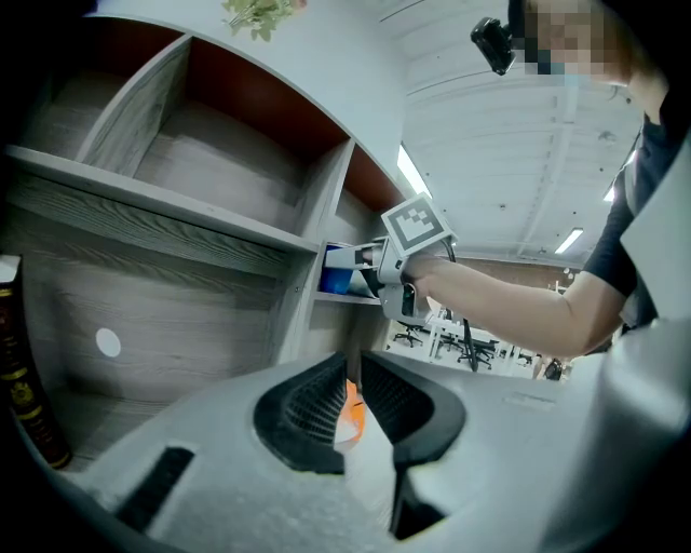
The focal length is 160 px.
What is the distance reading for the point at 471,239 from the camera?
366.9 centimetres

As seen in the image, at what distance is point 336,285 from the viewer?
0.267 m

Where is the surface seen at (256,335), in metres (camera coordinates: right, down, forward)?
(-0.183, 0.120, 0.289)

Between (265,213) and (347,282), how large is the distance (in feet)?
0.657

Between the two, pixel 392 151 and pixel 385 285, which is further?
pixel 392 151

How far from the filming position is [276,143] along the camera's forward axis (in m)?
0.261

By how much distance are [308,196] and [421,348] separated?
3.687 meters

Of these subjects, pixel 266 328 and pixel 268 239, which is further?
pixel 266 328

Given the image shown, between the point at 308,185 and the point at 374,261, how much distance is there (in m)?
0.219

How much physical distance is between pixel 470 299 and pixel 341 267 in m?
0.177

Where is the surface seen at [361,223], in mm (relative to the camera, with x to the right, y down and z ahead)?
(39, -156, 471)

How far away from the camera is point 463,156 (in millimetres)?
1525

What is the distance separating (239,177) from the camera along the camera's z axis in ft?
0.758

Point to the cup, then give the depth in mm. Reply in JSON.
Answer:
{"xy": [336, 280], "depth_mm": 266}

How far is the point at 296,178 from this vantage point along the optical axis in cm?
30.8

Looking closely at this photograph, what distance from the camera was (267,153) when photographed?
254mm

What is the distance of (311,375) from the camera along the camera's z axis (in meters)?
0.077

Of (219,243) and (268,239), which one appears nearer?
(268,239)
